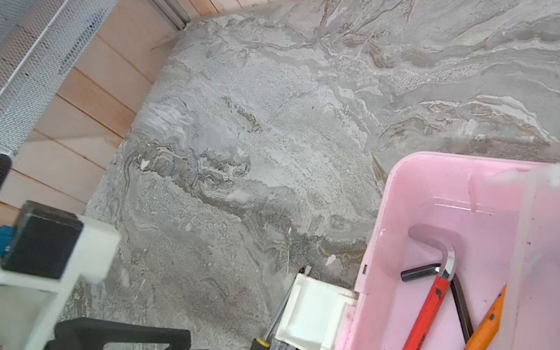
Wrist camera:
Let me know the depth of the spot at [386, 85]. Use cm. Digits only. 39.0
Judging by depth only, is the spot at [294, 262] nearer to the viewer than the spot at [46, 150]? Yes.
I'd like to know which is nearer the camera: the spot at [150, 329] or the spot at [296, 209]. spot at [150, 329]
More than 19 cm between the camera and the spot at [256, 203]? Yes.
